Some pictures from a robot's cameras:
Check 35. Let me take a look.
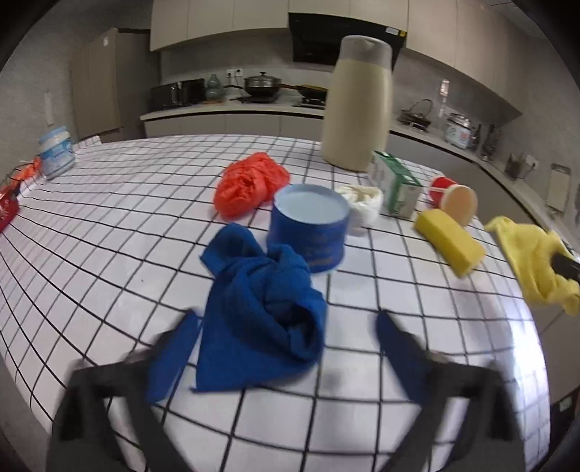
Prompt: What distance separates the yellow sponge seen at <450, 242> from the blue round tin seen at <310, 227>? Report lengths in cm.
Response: 18.3

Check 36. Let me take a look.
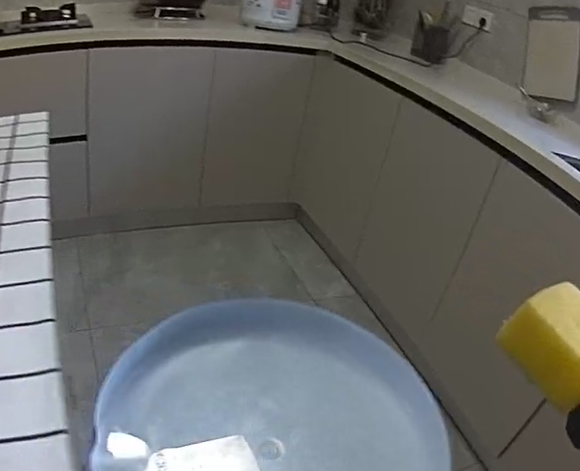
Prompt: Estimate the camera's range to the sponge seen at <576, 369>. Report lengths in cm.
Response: 15.2

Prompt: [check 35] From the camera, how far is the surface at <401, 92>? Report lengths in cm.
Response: 155.1

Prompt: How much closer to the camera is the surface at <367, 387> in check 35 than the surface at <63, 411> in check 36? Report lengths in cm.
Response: 7.5

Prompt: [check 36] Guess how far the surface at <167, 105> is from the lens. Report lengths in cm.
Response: 167.0

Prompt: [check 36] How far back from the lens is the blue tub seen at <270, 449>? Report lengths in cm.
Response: 8.1

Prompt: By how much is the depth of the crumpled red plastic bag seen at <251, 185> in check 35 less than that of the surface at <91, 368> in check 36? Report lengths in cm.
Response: 102.1

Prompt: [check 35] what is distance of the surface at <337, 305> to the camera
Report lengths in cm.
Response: 17.3

